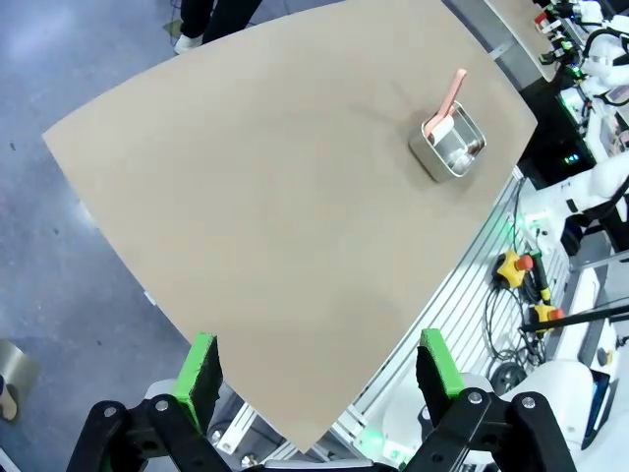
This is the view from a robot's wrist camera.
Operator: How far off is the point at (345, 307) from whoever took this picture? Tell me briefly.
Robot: Estimated at 21 inches.
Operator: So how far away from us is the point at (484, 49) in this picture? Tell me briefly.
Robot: Roughly 38 inches.
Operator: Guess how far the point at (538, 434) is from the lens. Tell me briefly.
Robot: About 3 inches.
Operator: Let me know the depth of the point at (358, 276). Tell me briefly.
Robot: It's 22 inches away.
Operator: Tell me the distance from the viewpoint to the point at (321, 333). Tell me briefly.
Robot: 20 inches or so.
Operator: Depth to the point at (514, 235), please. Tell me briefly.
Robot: That's 39 inches.
